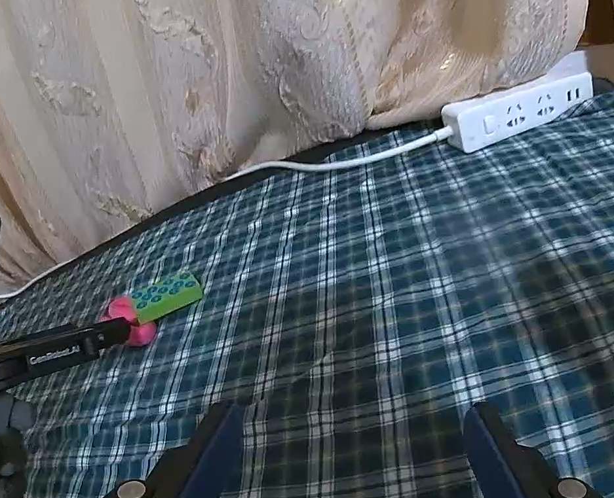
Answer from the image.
Q: What distance separates point 346,188 from the camera? Give it in inches. No need to be exact.
A: approx. 15 inches
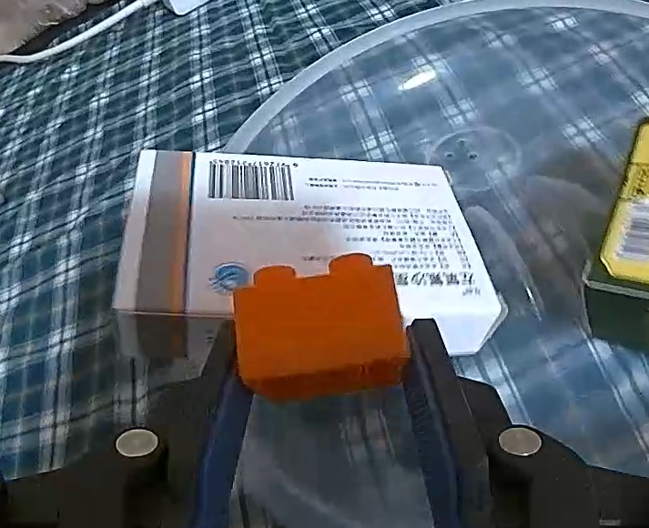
Q: What distance separates point 451,472 from the camera? Give it in inches. No need to be exact.
A: approx. 3 inches
